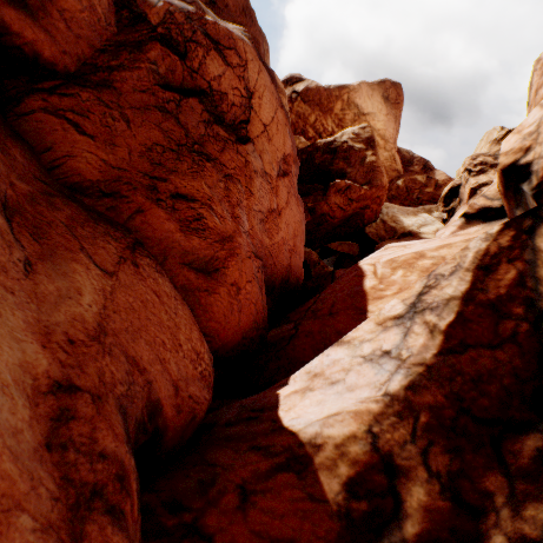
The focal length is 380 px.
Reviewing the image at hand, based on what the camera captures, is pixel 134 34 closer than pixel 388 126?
Yes

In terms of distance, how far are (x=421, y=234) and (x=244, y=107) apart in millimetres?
24669

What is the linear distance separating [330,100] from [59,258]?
159 ft

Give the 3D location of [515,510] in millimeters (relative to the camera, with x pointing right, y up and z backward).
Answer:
(4180, -4063, -6670)

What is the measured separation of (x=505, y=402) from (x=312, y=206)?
28.6m

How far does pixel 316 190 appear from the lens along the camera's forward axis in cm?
3517

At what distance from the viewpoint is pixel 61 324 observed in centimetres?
594

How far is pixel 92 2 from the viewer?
12782 millimetres

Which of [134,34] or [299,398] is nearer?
[299,398]

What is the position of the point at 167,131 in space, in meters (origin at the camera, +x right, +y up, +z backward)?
(-3.67, 5.01, -13.13)

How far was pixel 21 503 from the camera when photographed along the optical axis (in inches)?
157

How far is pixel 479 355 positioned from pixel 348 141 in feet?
107

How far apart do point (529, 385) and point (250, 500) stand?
560 centimetres

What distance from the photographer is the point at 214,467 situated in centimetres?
712

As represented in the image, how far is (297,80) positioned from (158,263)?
161ft

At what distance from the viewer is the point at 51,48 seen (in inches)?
441

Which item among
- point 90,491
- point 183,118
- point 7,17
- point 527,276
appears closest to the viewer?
point 90,491

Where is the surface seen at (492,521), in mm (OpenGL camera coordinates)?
(3792, -4239, -6681)

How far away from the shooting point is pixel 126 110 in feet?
40.7

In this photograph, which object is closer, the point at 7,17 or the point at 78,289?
the point at 78,289

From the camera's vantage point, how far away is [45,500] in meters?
4.24

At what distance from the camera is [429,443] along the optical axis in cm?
733

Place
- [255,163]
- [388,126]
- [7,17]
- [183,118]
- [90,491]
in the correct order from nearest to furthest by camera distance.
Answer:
1. [90,491]
2. [7,17]
3. [183,118]
4. [255,163]
5. [388,126]
